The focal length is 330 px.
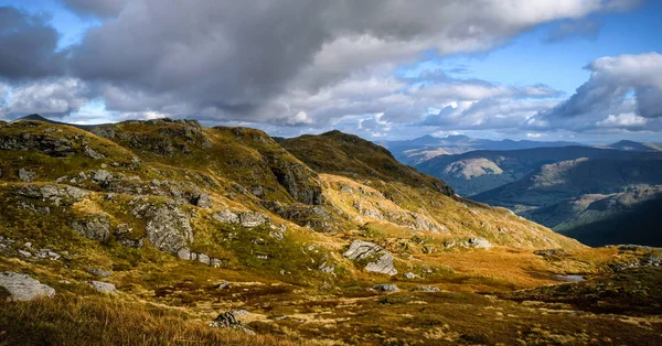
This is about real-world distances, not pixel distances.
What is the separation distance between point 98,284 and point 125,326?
54398mm

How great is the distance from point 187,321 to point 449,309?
172ft

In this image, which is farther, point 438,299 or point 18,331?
point 438,299

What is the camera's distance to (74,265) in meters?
73.5

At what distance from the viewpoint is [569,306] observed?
71562mm

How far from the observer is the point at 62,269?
221 ft

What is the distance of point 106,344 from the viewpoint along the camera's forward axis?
41.3 ft

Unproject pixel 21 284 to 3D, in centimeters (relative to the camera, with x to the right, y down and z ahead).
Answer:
(-2858, 1034, 3064)

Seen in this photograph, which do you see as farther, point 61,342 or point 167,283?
point 167,283

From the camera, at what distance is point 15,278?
33688 millimetres

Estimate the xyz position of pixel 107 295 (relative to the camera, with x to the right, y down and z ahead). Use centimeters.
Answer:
(-2858, 1574, 4244)

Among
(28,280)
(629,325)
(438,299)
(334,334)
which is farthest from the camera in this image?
(438,299)

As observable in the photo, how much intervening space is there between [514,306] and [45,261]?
9886 cm

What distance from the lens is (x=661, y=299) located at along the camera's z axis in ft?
238

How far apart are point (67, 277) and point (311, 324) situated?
162 ft

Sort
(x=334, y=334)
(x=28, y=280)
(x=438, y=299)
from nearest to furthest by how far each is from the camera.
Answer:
(x=28, y=280) < (x=334, y=334) < (x=438, y=299)

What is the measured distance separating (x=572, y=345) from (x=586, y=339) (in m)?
4.38

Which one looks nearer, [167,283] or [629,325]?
[629,325]

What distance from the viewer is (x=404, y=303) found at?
69500 millimetres

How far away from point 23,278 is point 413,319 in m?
49.9

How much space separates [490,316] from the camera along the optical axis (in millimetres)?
56375

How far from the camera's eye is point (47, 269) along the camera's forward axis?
63.9 m

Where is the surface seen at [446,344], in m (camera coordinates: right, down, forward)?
(14.51, 21.59, 41.75)
